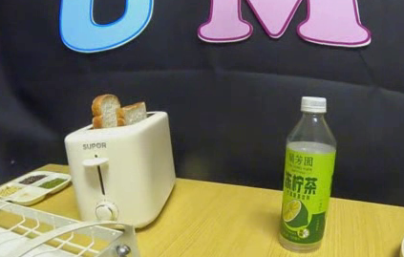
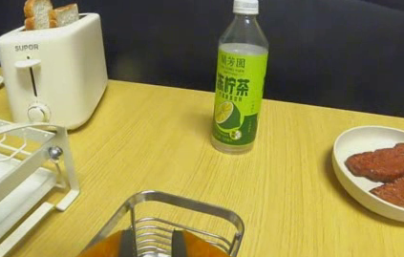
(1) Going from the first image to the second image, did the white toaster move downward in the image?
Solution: no
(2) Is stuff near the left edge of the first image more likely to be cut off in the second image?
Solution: yes
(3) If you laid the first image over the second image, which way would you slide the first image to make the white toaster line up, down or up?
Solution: up
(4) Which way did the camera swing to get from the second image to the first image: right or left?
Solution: left
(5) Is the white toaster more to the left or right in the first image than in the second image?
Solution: right
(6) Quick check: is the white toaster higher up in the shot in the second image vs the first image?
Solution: yes
